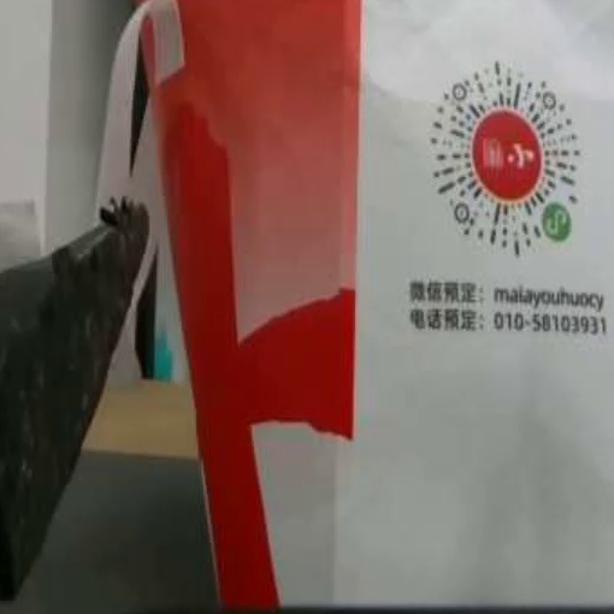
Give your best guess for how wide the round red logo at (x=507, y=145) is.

The round red logo at (x=507, y=145): about 2.2 cm.

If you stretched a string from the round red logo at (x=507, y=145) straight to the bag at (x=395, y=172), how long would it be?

3.6 cm

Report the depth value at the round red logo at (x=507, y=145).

Maybe 18.4 cm.

